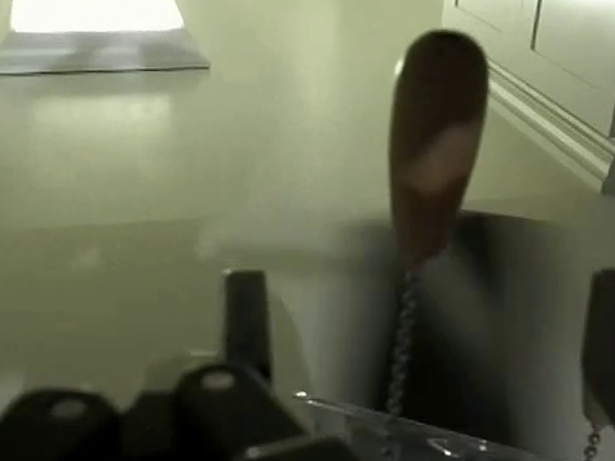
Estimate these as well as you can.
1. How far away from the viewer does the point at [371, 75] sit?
~2.29 metres
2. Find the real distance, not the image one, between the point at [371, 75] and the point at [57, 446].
~2.22 metres
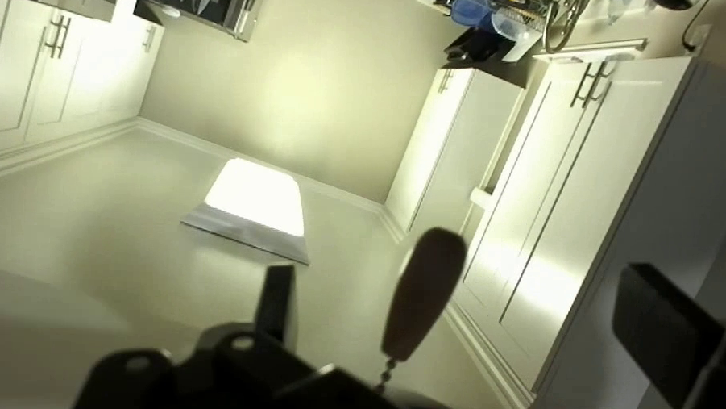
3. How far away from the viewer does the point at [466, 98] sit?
~3.40 metres
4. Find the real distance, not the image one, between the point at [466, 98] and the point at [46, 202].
~2.28 metres
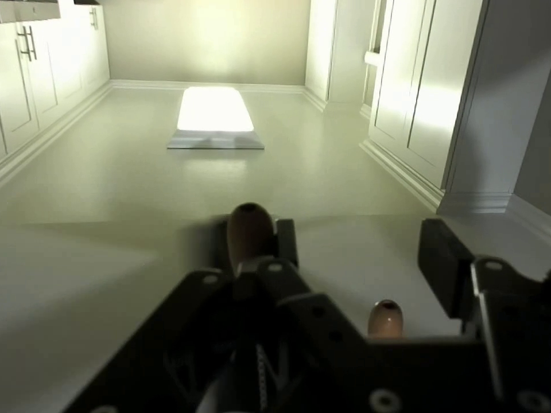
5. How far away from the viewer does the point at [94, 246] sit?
~1.29 metres
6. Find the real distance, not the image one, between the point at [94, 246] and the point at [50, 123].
~1.31 metres
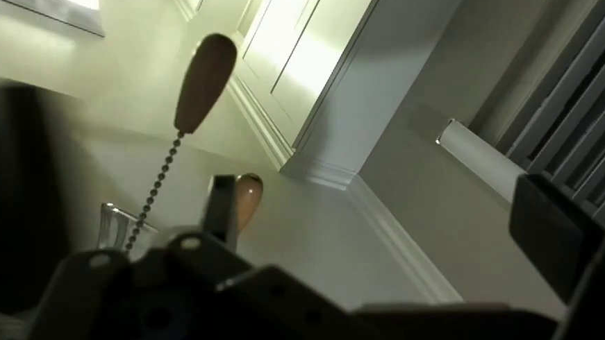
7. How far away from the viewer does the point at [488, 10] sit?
~1.70 metres
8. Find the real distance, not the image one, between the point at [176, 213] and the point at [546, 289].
~0.95 metres
